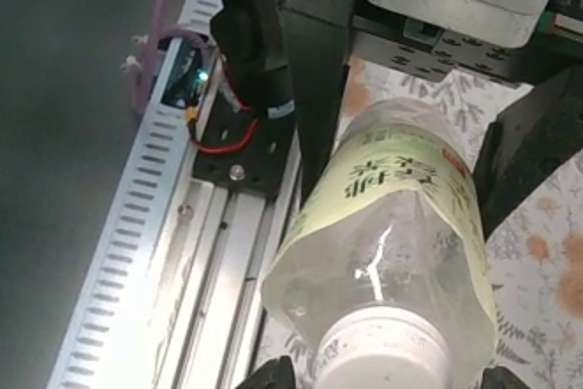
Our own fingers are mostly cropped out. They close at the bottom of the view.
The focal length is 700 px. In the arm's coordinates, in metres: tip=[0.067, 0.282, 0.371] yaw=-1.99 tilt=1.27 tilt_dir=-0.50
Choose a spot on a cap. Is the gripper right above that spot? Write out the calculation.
Cap: pixel (383, 386)
Going straight down, the gripper lands at: (386, 380)
Offset right in the image ~ -0.002 m
Offset up in the image ~ -0.003 m
Image right, in the arm's axes = (cos(yaw), sin(yaw)) = (cos(-1.99), sin(-1.99)) = (-0.407, -0.913)
Image up, in the arm's axes = (-sin(yaw), cos(yaw)) = (0.913, -0.407)
Move = offset right * image right + offset up * image up = -0.002 * (-0.407, -0.913) + (-0.003) * (0.913, -0.407) = (-0.002, 0.003) m
New position = tip + move = (0.067, 0.282) + (-0.002, 0.003) = (0.065, 0.285) m
Length of the move = sqrt((-0.002)**2 + 0.003**2) = 0.004 m
Lined up (within 0.02 m)? 0.004 < 0.02, so yes
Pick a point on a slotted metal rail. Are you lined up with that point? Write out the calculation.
Slotted metal rail: pixel (162, 259)
Going straight down, the gripper lands at: (386, 380)
Offset right in the image ~ -0.089 m
Offset up in the image ~ 0.183 m
Image right, in the arm's axes = (cos(yaw), sin(yaw)) = (cos(-1.99), sin(-1.99)) = (-0.407, -0.913)
Image up, in the arm's axes = (-sin(yaw), cos(yaw)) = (0.913, -0.407)
Move = offset right * image right + offset up * image up = -0.089 * (-0.407, -0.913) + 0.183 * (0.913, -0.407) = (0.203, 0.007) m
New position = tip + move = (0.067, 0.282) + (0.203, 0.007) = (0.270, 0.289) m
Length of the move = sqrt(0.203**2 + 0.007**2) = 0.203 m
Lined up (within 0.02 m)? 0.203 >= 0.02, so no
